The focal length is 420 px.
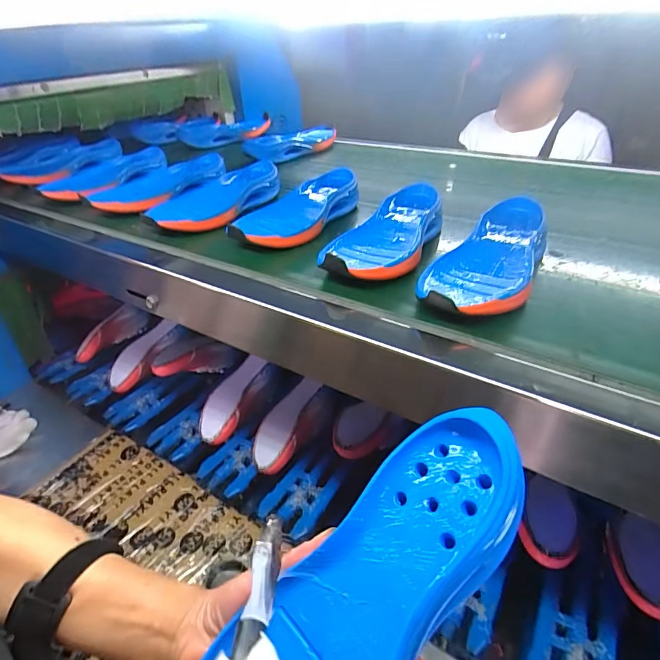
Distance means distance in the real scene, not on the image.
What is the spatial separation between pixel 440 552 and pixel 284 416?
1.813 feet

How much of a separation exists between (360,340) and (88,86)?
0.898 metres

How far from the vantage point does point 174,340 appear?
3.124 ft

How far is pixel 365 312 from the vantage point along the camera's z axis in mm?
421

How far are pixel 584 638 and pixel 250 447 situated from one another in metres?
0.563

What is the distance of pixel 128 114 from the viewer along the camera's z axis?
100.5 centimetres

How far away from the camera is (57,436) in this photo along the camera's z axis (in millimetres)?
807

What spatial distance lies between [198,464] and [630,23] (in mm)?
1222

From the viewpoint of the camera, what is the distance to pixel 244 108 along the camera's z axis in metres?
1.184

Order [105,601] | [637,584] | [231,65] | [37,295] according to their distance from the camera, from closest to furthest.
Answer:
[105,601] < [637,584] < [37,295] < [231,65]

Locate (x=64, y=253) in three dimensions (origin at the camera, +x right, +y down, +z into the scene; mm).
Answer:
(-381, -111, 610)

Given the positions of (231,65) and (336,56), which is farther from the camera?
(231,65)

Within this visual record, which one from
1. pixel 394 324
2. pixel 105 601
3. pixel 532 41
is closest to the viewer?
pixel 105 601

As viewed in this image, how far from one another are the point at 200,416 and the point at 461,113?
997mm

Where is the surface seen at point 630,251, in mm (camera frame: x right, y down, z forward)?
(362, -94, 511)

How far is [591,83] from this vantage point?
993 mm

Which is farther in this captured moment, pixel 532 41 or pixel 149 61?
pixel 149 61

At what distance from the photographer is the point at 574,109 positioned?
106.4 cm

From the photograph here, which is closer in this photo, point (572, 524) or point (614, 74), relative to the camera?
point (572, 524)

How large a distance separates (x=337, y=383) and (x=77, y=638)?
0.906ft

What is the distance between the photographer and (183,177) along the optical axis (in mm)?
757

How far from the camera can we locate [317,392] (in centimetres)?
79.5

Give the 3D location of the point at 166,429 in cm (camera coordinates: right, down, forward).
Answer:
(-32.3, 19.5, 83.8)
